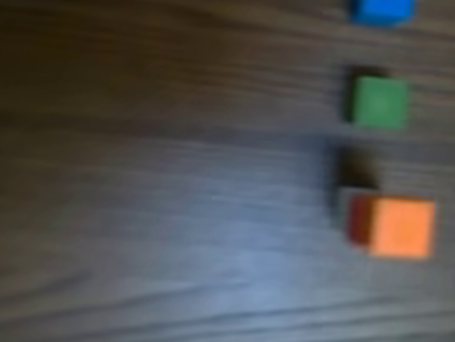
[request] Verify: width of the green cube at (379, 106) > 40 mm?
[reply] no
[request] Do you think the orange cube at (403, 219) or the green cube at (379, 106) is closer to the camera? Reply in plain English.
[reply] Between the orange cube at (403, 219) and the green cube at (379, 106), the lens is nearest to the orange cube.
